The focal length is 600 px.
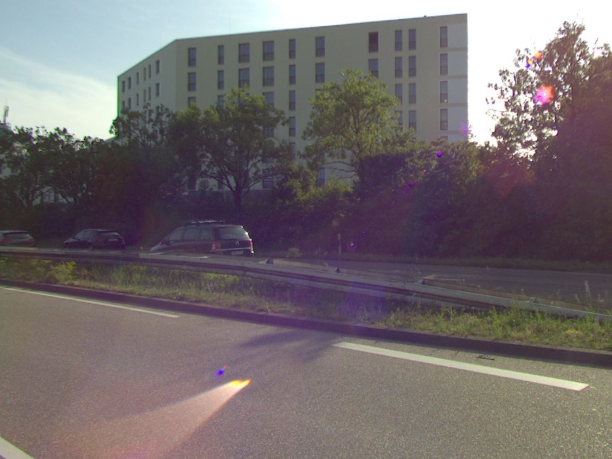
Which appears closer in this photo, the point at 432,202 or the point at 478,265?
the point at 478,265

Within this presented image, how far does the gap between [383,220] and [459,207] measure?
3.86m

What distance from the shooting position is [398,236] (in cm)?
2553

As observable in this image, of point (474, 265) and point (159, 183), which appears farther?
point (159, 183)

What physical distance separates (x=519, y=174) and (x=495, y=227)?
7.68 feet

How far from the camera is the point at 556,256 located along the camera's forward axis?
21.7 meters

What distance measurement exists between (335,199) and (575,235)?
47.6 feet

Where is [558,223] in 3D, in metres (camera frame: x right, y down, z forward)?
(9.24, -0.20, 20.93)

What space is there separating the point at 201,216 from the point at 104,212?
9.65 meters

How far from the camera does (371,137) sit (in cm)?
2959

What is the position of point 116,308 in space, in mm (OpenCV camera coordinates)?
(-3387, 1376, 11332)

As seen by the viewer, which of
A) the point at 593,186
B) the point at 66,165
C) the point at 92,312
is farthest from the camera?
the point at 66,165

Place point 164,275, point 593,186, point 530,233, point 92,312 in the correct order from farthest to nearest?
point 530,233 > point 593,186 > point 164,275 > point 92,312

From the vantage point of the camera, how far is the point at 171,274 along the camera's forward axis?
47.9 feet

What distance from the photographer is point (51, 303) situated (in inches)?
486

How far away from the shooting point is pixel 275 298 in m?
10.7

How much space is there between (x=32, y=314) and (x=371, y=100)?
865 inches

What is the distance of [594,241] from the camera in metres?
20.1

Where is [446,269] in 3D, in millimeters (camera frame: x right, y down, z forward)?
(5028, 1401, 20854)

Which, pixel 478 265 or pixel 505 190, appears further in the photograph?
pixel 505 190

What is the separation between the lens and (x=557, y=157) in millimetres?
24645

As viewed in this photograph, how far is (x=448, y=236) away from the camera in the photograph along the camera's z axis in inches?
964

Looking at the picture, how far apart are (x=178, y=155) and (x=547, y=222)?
849 inches
